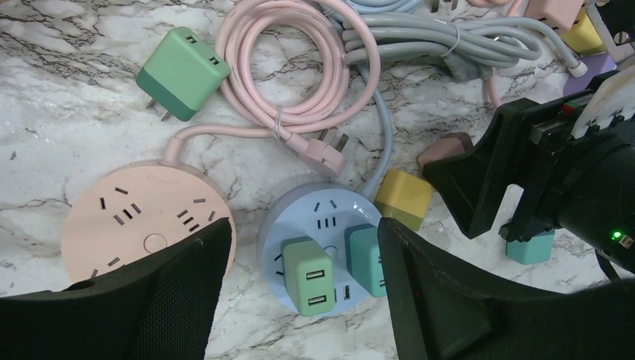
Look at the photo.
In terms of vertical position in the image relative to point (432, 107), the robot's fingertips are further down.
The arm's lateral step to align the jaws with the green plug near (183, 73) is 3 in to the left.
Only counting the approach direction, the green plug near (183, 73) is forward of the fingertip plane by 4 in.
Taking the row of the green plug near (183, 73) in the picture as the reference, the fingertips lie below it.
